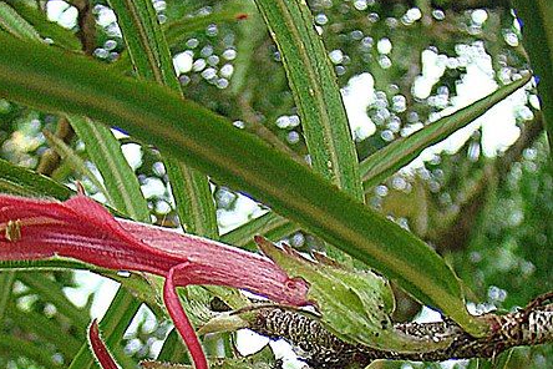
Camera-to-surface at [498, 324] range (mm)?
154 mm.

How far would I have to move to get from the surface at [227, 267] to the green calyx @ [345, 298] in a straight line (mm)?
13 mm.

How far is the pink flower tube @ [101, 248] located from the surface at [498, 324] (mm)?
43 mm.

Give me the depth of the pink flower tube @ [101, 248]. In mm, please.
146 mm.

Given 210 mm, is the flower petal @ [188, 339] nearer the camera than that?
Yep.

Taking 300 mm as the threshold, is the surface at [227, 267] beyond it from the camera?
Nope.

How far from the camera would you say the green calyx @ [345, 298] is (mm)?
150 mm.

